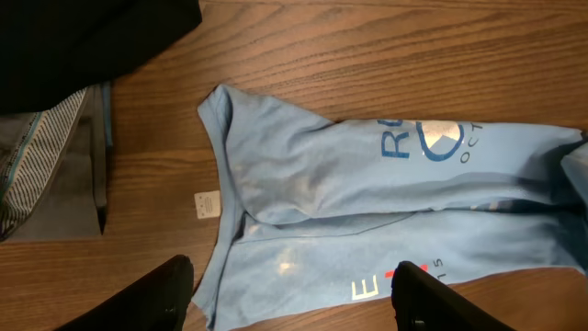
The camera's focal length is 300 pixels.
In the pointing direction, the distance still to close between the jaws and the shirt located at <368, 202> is 197mm.
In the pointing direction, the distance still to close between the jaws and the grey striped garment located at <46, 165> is 114mm.
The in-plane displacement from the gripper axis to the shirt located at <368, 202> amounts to 78mm to the right and 102mm down.
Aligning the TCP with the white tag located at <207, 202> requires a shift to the left.
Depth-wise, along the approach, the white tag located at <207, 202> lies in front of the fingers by 173mm.
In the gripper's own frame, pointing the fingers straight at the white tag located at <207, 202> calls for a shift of 85mm to the left and 87mm down.
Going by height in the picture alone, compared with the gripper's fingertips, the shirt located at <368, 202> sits higher.
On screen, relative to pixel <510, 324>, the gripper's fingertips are higher.
